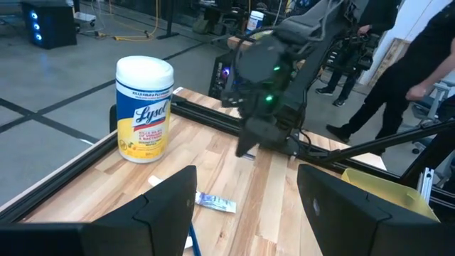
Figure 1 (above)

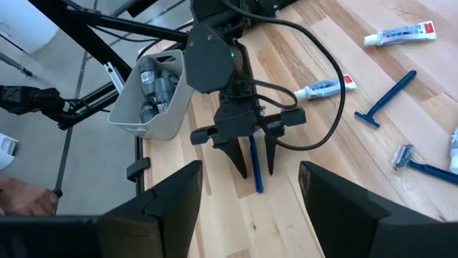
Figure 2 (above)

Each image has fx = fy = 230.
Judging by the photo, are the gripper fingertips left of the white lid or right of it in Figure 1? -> right
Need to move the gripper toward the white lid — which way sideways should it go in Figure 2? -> right
